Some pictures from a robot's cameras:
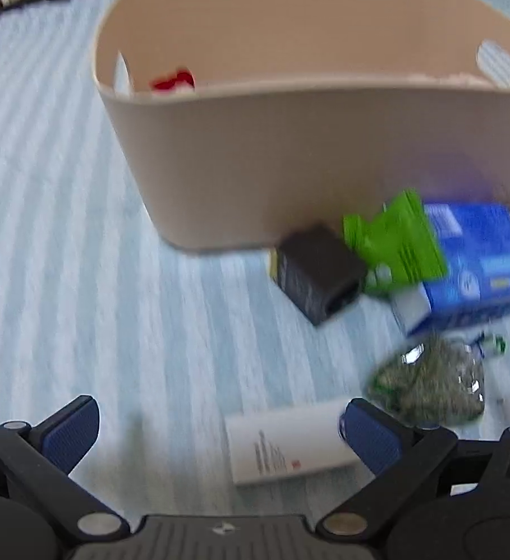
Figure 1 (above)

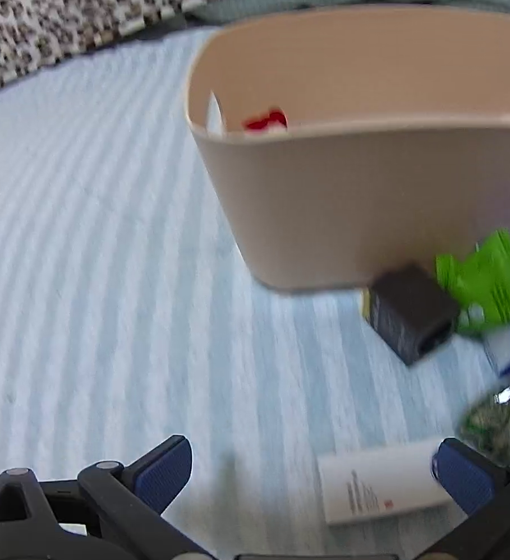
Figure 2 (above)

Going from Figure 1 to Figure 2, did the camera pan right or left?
Left.
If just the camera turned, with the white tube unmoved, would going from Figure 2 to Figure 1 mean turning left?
No.
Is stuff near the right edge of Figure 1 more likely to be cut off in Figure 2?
Yes.
